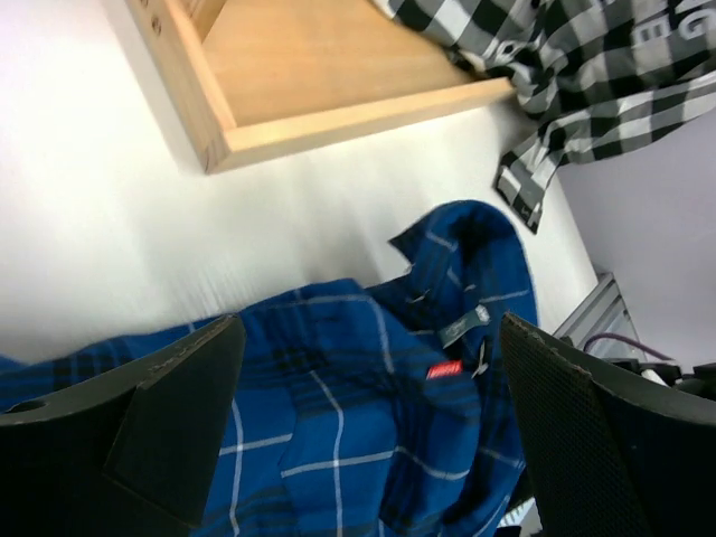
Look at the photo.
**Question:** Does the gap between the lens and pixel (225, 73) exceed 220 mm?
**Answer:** yes

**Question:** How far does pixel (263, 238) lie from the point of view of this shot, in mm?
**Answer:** 365 mm

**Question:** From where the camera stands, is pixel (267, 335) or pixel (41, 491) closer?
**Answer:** pixel (41, 491)

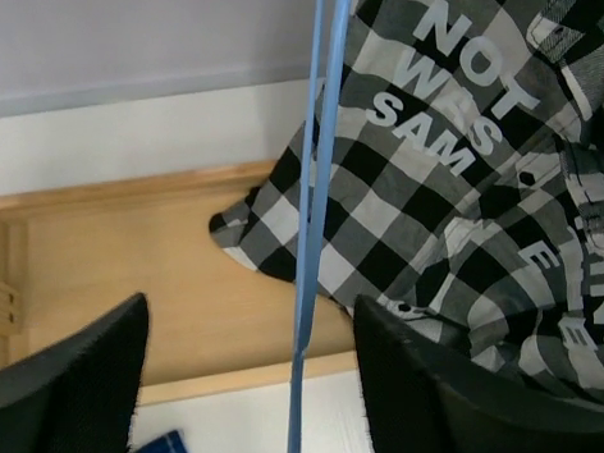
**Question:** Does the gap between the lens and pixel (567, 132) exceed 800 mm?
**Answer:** no

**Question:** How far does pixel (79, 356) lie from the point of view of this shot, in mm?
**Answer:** 90 mm

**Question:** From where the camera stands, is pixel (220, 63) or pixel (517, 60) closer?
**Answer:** pixel (517, 60)

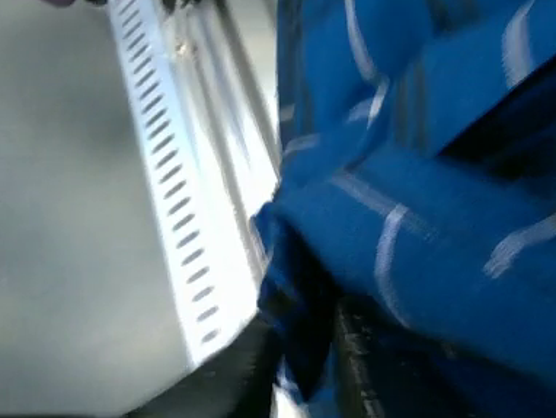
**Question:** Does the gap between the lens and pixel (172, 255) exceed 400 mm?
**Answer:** no

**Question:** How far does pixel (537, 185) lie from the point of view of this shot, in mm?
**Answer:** 125 mm

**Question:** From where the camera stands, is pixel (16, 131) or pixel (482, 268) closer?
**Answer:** pixel (482, 268)

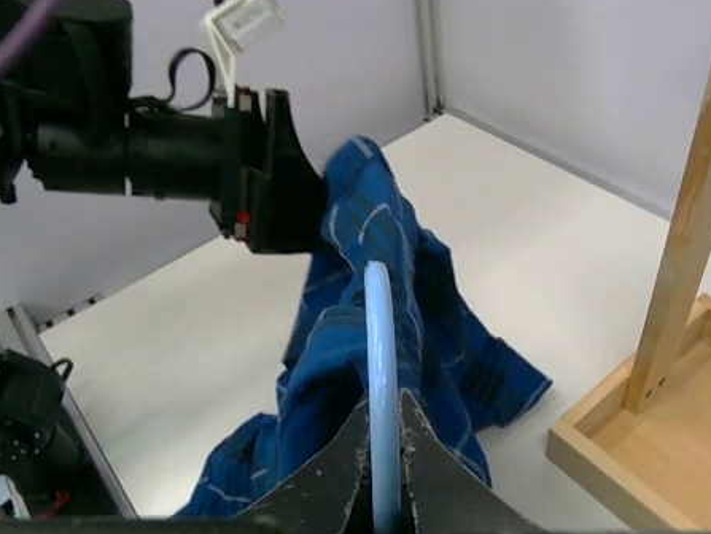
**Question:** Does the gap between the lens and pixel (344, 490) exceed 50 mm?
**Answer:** yes

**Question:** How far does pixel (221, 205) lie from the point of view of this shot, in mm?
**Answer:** 406 mm

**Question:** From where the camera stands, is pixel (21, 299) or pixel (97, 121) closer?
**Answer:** pixel (97, 121)

